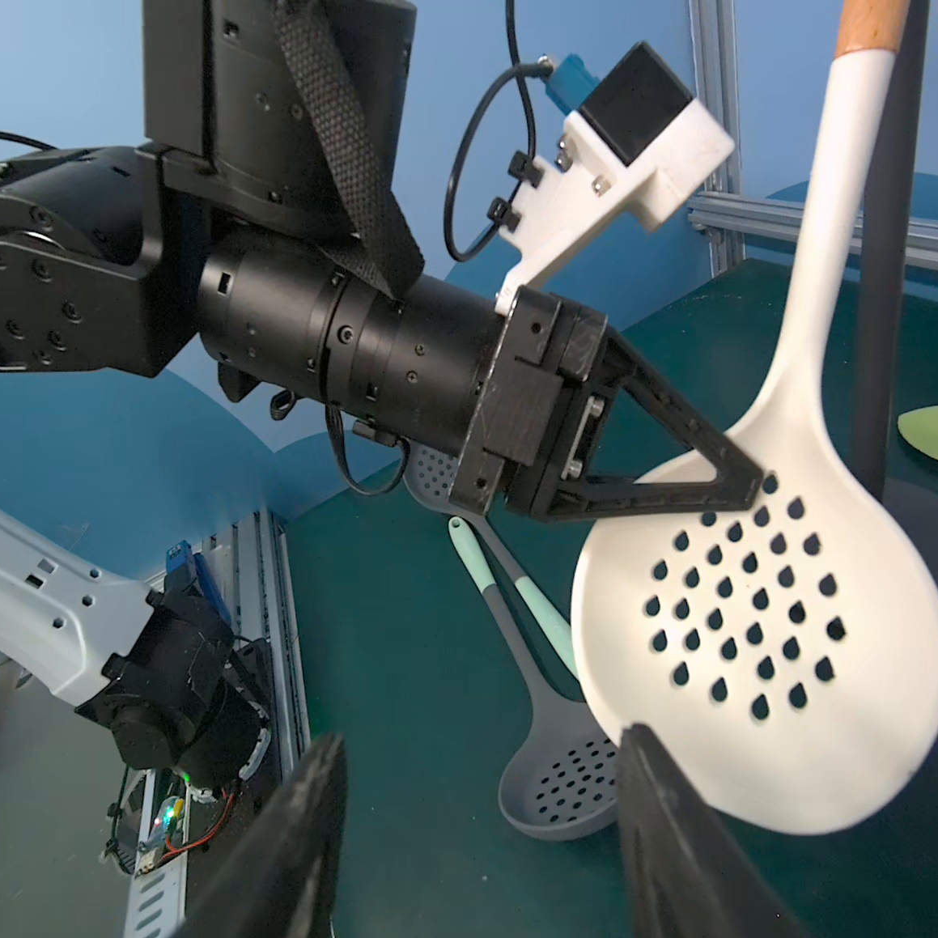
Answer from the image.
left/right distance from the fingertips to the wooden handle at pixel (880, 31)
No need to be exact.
5 inches to the right
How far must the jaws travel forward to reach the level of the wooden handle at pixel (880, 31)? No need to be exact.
Around 6 inches
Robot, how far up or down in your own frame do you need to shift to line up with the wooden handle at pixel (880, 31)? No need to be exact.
5 inches up
